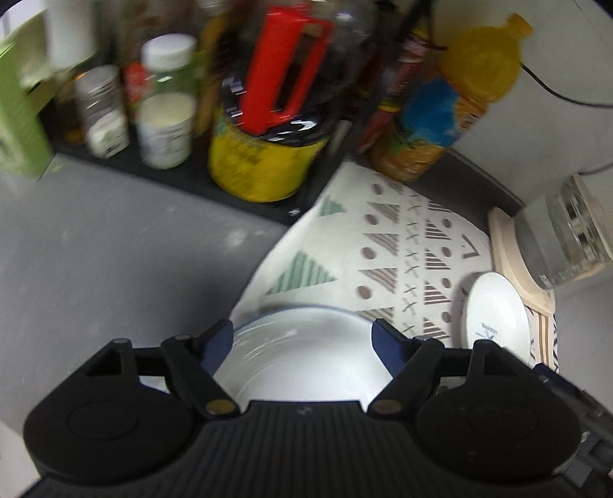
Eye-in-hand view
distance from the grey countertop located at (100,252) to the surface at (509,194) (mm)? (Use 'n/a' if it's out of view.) 625
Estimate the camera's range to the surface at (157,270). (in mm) 232
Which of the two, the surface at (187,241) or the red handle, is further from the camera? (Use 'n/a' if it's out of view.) surface at (187,241)
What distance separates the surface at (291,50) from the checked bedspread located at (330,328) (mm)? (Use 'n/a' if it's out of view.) n/a
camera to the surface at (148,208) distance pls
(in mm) 248
